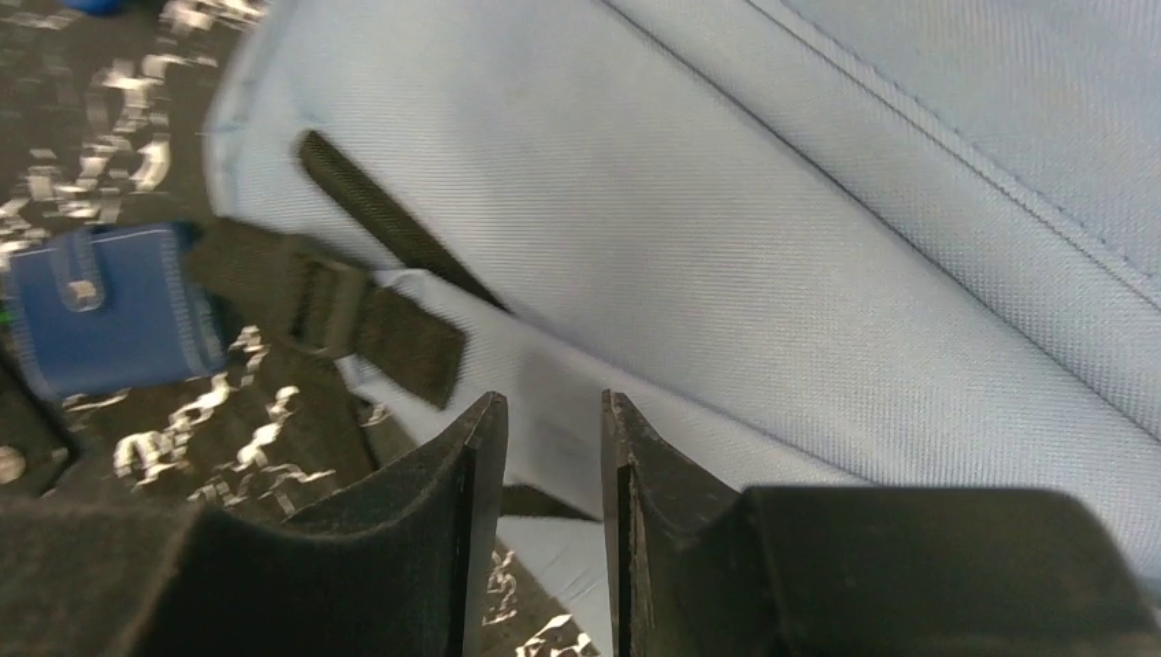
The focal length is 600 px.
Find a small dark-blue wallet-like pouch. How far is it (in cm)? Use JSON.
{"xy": [114, 322], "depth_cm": 27.9}
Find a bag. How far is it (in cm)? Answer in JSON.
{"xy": [804, 232], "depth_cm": 15.4}
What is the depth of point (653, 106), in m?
0.158
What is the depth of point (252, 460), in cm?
29.9
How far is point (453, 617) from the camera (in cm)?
8.2
